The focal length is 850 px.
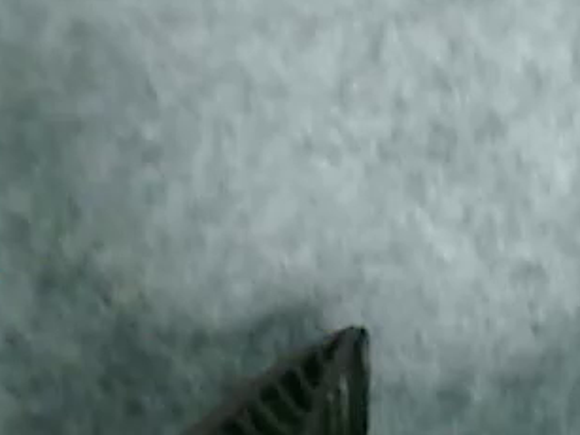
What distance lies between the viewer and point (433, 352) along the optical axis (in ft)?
0.441

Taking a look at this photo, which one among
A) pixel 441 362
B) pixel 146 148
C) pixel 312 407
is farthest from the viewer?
pixel 146 148

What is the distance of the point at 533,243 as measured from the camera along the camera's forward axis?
133mm

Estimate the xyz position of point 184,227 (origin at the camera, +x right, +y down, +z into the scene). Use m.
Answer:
(-0.018, 0.002, 0.151)

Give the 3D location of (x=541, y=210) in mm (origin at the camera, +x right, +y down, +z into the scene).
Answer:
(40, -1, 133)

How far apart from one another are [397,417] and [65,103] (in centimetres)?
8.2

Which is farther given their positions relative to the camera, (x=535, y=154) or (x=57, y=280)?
(x=57, y=280)

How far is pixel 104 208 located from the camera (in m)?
0.156

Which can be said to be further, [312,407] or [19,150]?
[19,150]

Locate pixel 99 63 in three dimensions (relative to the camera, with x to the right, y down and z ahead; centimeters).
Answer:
(-3.4, -2.8, 16.2)

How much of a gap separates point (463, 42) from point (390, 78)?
1.4 centimetres

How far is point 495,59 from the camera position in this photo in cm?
14.0

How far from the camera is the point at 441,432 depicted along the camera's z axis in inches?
5.20

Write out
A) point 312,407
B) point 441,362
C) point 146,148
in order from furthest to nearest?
point 146,148, point 441,362, point 312,407

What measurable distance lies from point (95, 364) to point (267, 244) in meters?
0.035

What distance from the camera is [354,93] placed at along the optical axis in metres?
0.146

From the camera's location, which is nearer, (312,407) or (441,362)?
(312,407)

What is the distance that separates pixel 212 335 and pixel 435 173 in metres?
0.046

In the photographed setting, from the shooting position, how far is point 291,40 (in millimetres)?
152

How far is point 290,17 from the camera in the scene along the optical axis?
15.3 centimetres

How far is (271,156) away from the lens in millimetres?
149

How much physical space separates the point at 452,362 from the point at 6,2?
0.107m
